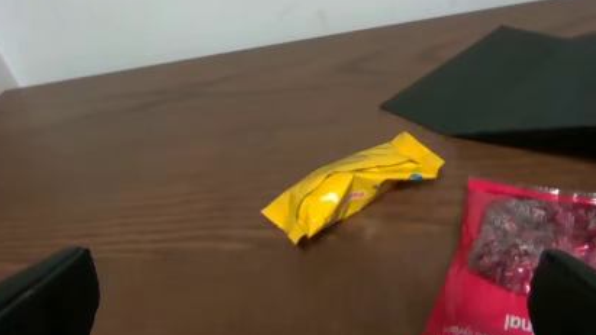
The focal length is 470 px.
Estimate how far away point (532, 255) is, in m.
0.240
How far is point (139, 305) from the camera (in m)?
0.308
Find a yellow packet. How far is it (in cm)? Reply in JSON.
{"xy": [340, 187], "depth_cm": 31.6}
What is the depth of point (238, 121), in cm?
47.9
